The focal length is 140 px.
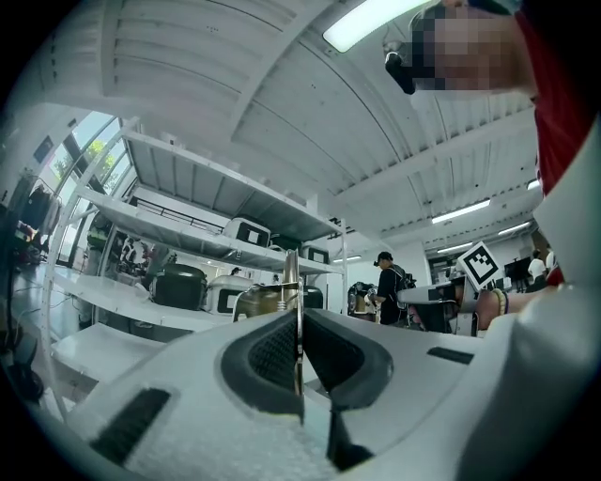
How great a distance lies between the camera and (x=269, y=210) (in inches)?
46.98

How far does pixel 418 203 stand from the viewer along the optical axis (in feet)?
7.742

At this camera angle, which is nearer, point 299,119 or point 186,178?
point 186,178

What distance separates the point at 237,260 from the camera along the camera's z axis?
1192mm

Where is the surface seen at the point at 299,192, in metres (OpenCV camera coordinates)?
(-0.017, -0.703, 2.059)

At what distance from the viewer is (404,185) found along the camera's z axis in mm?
2026

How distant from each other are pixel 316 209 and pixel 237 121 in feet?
4.855

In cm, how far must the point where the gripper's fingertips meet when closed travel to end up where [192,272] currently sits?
89.7

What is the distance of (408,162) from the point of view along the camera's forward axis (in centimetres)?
154.0

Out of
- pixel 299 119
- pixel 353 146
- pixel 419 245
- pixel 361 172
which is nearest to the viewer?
pixel 299 119

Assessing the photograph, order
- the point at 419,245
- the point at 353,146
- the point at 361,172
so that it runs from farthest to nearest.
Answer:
the point at 419,245 > the point at 361,172 > the point at 353,146

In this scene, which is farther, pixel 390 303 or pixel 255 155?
pixel 255 155

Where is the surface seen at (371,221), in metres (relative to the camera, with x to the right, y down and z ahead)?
(1.749, -0.434, 3.247)

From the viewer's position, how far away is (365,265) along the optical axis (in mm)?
4977

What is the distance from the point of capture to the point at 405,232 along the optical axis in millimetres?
3181

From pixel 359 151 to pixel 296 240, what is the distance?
1.508m

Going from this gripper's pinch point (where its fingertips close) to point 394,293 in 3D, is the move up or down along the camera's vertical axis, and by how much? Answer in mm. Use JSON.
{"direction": "down", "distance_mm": 555}

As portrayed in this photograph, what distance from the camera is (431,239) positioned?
373.4cm

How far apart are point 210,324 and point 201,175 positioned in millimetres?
906

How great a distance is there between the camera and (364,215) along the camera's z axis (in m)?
3.048

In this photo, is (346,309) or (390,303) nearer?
(346,309)

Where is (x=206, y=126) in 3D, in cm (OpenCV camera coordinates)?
(-108.5, -130.1, 119.0)

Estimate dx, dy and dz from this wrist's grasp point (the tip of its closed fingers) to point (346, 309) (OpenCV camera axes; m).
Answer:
(0.408, 0.590, 1.064)

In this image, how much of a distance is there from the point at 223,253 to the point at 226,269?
16.688 ft

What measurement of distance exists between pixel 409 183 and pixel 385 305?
2.006 meters

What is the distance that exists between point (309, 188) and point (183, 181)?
1728 millimetres

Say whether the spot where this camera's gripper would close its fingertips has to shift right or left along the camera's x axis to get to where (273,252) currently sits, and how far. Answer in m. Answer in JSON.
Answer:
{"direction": "left", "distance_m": 0.170}
